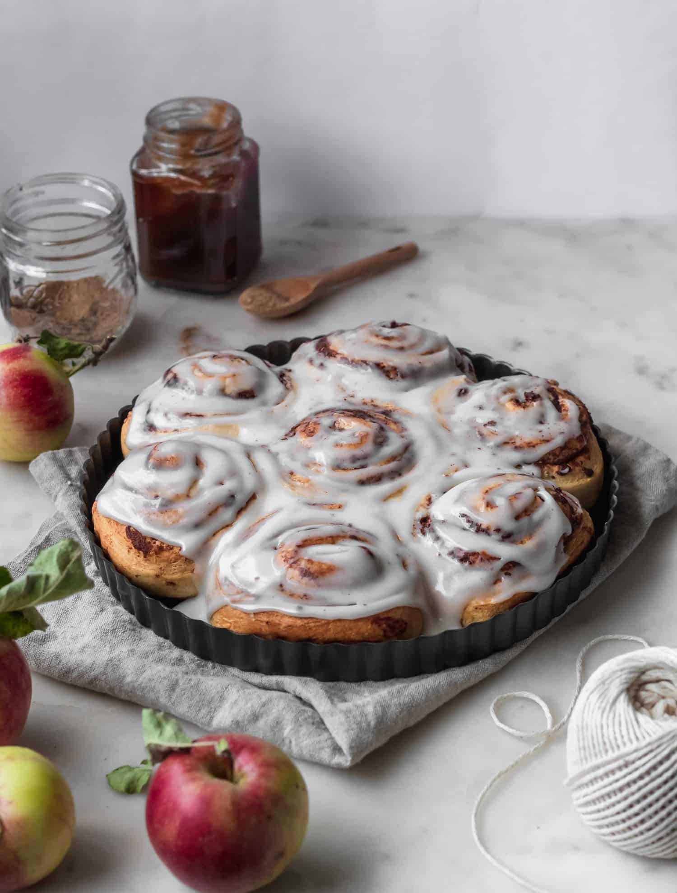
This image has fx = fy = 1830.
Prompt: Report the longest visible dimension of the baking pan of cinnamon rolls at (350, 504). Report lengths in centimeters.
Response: Roughly 24.4 cm at its longest.

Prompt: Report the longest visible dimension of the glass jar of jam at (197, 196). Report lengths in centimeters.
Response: Roughly 11.4 cm at its longest.

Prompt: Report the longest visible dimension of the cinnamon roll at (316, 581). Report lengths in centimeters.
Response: Roughly 9.3 cm at its longest.

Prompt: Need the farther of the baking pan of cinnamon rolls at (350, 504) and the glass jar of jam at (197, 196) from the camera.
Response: The glass jar of jam is further away.

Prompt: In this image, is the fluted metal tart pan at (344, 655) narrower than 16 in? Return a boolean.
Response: true

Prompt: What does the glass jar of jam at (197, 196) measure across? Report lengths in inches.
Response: 2.8 in

